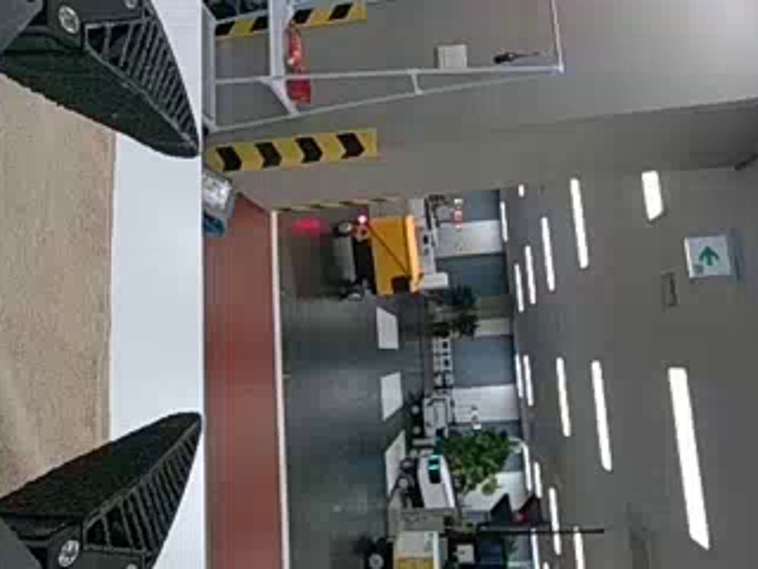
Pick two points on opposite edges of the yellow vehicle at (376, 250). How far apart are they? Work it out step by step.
Physical size ≈ 71.2 cm
Opposite edges: (373, 220), (382, 295)
Size in the image = sqrt((382 - 373)^2 + (295 - 220)^2) = 76 px
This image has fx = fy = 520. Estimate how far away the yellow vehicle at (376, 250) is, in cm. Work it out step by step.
Distance from the camera = focal length * physical size / size in the image = 520 * 71.2 / 76 = 487.2 cm
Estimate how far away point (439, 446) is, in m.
8.937
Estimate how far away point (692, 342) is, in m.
3.584
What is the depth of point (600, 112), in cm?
213.3
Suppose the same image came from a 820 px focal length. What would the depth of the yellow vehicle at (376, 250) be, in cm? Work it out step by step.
Distance from the camera = focal length * physical size / size in the image = 820 * 71.2 / 76 = 768.2 cm
